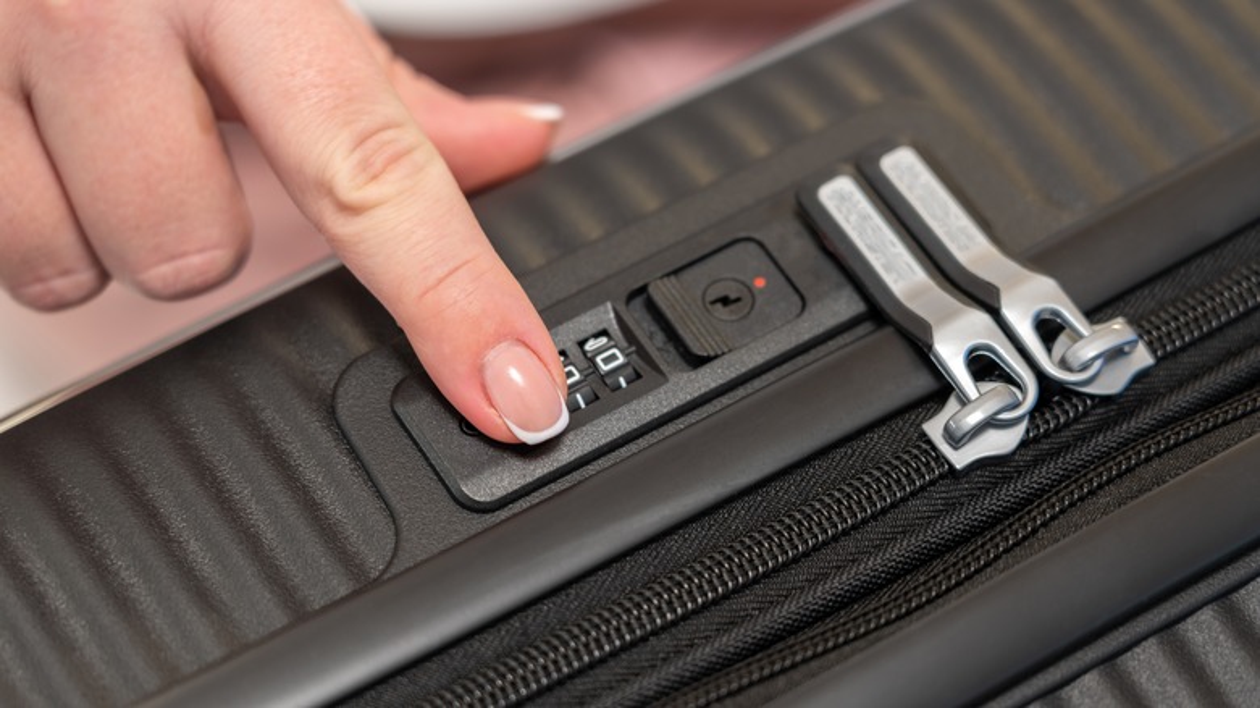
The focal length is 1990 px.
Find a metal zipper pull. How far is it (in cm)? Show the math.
Position in the image: (931, 324)
Opposite edges: (827, 181), (1015, 446)
Apparent size = √((1015 - 827)² + (446 - 181)²) = 325 px
Real size ≈ 4.1 cm
Depth = focal length × real size / apparent size = 1990 × 4.1 / 325 = 25.1 cm
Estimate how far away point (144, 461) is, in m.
0.253
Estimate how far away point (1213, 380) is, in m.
0.253
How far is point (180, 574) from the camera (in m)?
0.245
